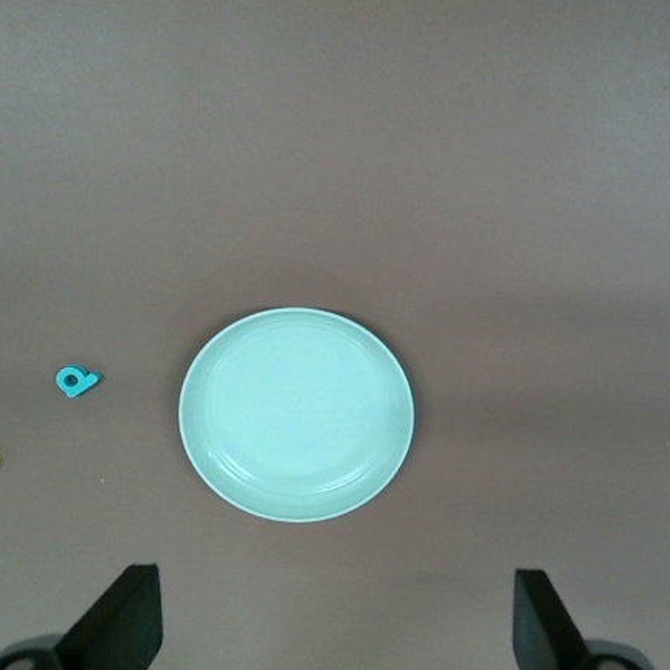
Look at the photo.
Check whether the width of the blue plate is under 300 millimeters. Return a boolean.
True
